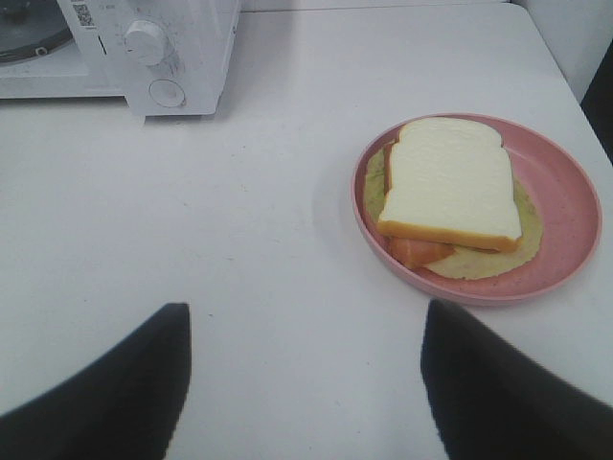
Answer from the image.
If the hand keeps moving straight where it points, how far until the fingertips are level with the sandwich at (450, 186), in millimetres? 272 mm
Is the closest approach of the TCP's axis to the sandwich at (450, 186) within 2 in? no
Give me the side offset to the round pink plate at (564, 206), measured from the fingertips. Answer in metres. right 0.235 m
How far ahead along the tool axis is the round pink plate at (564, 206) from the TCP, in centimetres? 29.7 cm
